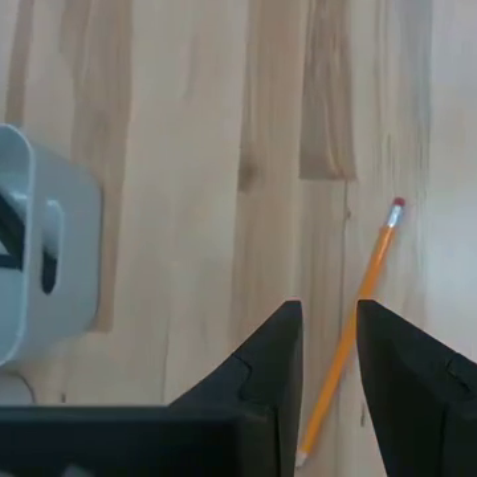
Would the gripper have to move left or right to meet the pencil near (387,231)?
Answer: right
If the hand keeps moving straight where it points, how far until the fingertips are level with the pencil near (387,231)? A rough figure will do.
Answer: roughly 7 in
